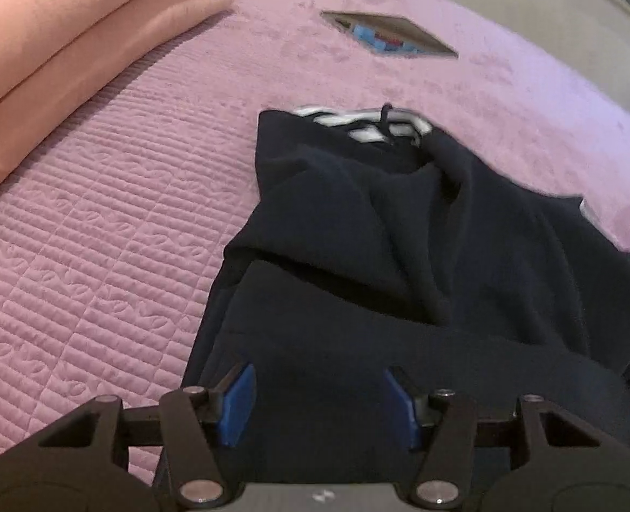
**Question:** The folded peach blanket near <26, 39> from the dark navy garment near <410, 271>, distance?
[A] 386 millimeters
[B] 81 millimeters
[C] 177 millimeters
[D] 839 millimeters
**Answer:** A

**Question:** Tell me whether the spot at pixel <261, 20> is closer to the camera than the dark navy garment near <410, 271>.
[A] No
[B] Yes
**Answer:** A

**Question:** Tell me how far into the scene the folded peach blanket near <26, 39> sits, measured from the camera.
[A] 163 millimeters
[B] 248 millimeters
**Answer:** B

